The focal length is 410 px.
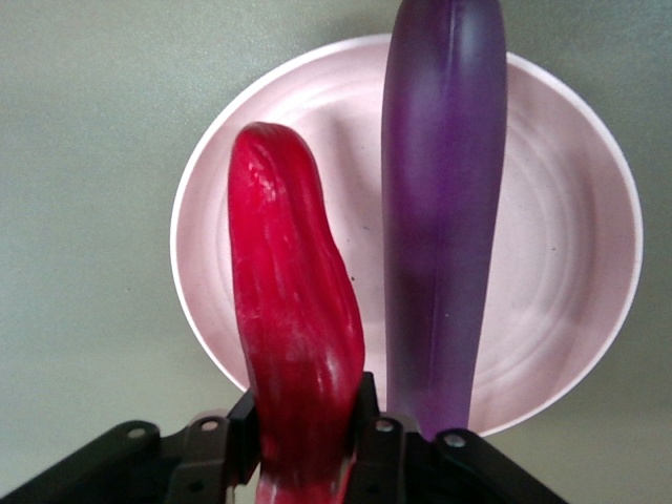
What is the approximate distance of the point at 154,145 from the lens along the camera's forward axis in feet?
0.621

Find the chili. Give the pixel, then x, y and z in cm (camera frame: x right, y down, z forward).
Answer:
(293, 336), at (-1.3, 2.2, 11.3)

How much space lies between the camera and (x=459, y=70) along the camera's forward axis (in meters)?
0.106

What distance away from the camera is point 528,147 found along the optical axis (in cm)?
16.4

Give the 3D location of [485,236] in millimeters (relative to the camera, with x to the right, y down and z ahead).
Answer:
(48, -7, 134)

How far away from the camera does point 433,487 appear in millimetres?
106

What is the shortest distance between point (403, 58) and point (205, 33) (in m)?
0.097

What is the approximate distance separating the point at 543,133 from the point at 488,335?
10.2 centimetres

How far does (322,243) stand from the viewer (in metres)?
0.118

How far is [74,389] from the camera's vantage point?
0.889ft

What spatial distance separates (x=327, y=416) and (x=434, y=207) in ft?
0.231

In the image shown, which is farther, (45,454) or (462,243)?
(45,454)

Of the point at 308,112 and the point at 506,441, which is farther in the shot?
the point at 506,441

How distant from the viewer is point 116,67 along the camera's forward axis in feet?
0.576

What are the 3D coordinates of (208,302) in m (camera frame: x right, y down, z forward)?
(-0.064, 0.023, 0.200)

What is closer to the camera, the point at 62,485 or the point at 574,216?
the point at 62,485

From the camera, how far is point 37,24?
0.172 m

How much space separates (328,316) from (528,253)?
0.116 meters
